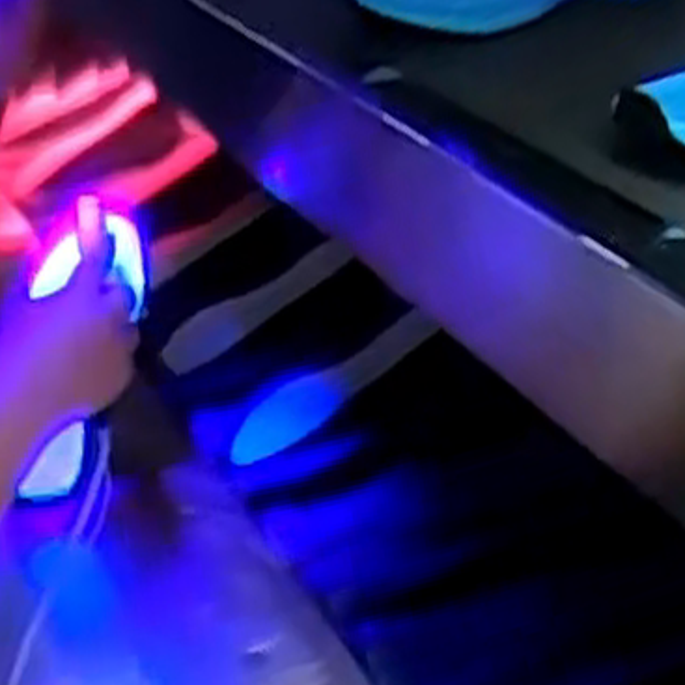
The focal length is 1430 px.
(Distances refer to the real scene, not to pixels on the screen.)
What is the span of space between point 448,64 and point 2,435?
0.39 meters

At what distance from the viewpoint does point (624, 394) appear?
877mm

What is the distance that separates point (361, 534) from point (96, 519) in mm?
232

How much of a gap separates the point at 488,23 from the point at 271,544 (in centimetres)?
53.6

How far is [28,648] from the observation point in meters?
1.04

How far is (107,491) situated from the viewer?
1.15m

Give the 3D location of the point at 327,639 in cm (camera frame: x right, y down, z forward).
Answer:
(-1.1, 21.9, 104.5)

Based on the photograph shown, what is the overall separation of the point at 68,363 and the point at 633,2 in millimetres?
448

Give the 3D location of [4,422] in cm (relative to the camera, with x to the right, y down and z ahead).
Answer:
(-23.3, 5.6, 99.7)

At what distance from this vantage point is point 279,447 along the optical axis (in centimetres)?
137.0

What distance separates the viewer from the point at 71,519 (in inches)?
46.70

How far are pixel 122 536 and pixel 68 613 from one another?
98 millimetres

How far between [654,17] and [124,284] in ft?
1.37

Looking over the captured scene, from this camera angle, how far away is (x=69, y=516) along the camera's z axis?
1185 millimetres

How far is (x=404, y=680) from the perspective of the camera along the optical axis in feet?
3.70

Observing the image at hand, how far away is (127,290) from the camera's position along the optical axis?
42.19 inches

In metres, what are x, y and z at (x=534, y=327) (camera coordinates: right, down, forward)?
(0.113, -0.008, 0.842)

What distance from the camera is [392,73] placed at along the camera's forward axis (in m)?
0.91
